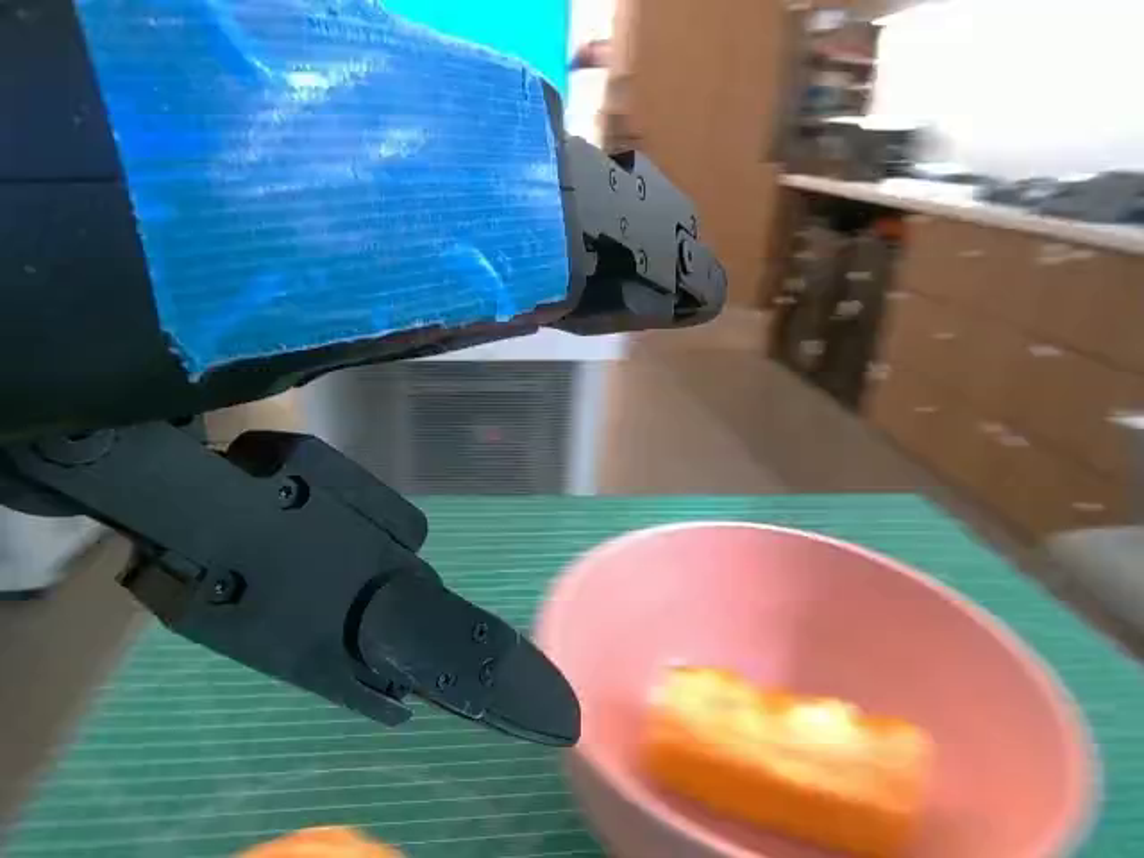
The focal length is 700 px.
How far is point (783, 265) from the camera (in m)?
3.118
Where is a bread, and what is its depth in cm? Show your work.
Pixel: (824, 773)
Edge pixels: (647, 718), (923, 801)
Apparent span = sqrt((923 - 647)^2 + (801 - 718)^2) = 288 px
True span: about 10.4 cm
Depth = focal length * true span / apparent span = 700 * 10.4 / 288 = 25.3 cm
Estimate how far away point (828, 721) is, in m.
0.267
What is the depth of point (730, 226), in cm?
335.8
